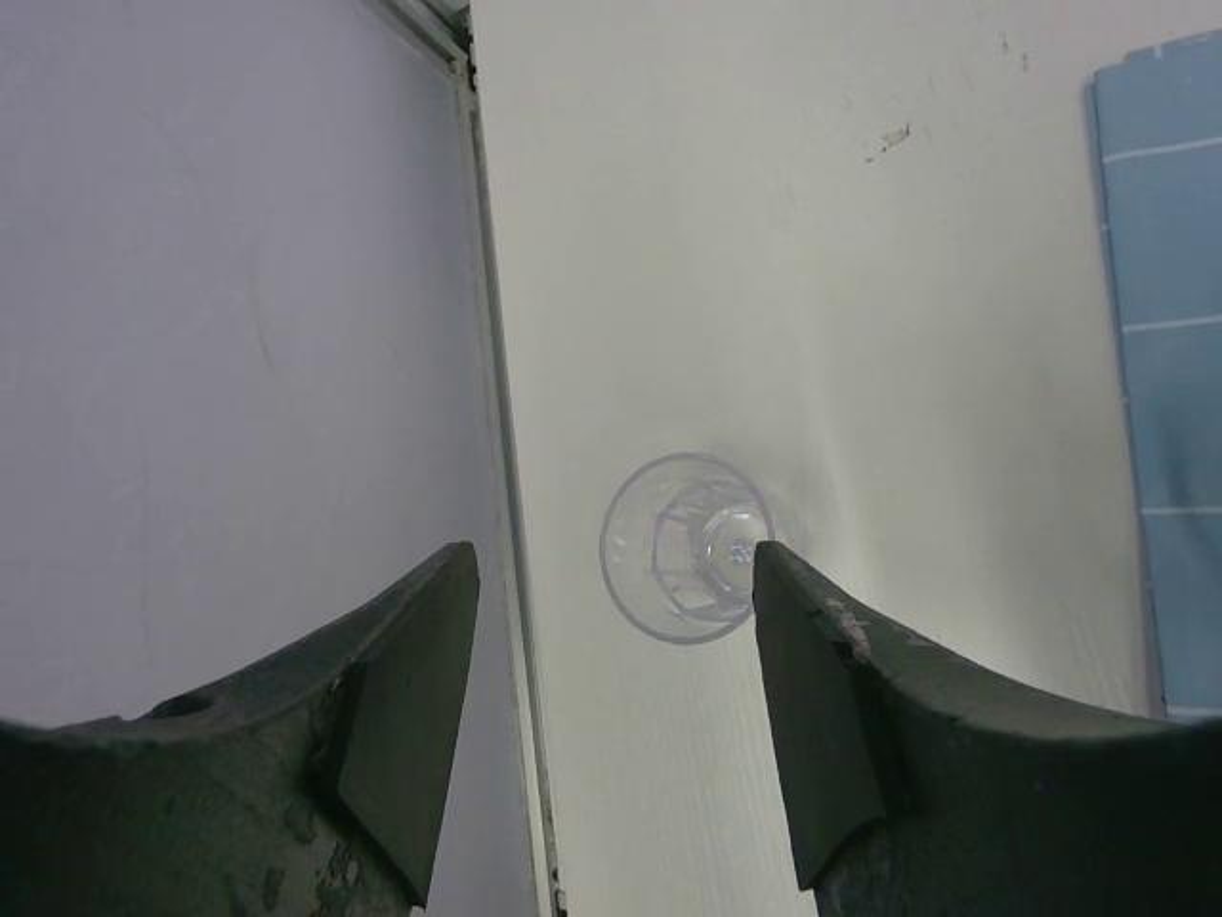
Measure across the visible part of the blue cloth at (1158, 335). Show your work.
Actual span ≈ 27.2 cm
Opposite edges: (1158, 48), (1158, 639)
Apparent span = 639 − 48 = 591 px
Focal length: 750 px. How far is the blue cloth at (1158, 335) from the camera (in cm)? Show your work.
Distance from the camera = focal length × actual span / apparent span = 750 × 27.2 / 591 = 34.5 cm
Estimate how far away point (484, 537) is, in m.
0.542
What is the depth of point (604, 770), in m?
0.433
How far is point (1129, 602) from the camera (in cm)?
32.1
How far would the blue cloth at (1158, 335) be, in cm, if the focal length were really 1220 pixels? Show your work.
Distance from the camera = focal length × actual span / apparent span = 1220 × 27.2 / 591 = 56.1 cm
